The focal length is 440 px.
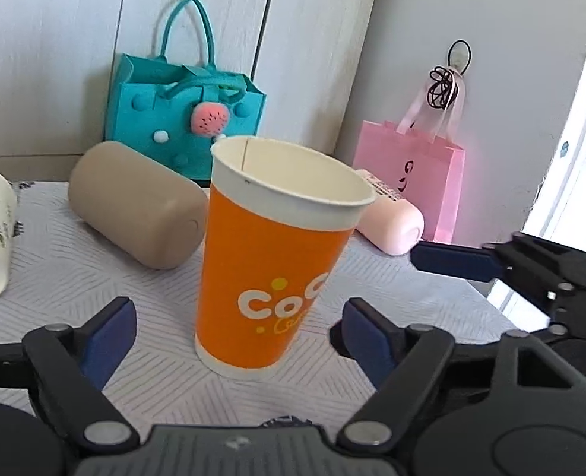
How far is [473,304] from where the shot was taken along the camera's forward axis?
0.440m

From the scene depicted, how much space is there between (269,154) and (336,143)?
1.124m

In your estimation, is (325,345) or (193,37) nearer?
(325,345)

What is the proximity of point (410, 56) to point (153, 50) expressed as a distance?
66.2 centimetres

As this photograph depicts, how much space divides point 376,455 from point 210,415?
20.0 cm

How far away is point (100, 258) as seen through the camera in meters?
0.326

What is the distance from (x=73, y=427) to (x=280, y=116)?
1.159 meters

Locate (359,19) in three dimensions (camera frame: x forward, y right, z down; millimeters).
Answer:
(1137, 203, -608)

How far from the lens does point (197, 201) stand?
1.082 ft

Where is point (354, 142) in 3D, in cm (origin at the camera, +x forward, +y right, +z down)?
(128.2, 18.6, -27.8)

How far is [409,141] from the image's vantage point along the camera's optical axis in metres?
1.017

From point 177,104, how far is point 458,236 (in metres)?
0.680

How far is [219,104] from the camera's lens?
0.784 metres

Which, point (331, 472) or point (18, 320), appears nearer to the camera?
point (331, 472)

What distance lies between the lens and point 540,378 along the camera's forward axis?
8.4cm

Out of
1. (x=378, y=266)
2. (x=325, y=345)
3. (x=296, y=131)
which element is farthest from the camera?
(x=296, y=131)

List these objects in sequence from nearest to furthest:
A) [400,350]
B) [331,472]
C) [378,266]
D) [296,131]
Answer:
1. [331,472]
2. [400,350]
3. [378,266]
4. [296,131]

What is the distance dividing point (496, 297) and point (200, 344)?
85.9 cm

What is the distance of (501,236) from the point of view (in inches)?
35.07

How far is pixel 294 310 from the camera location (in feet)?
0.804

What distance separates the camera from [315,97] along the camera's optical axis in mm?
1196

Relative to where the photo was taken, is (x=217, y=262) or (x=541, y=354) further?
(x=217, y=262)

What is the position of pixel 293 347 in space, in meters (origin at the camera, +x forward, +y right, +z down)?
(0.311, 0.002, 0.078)
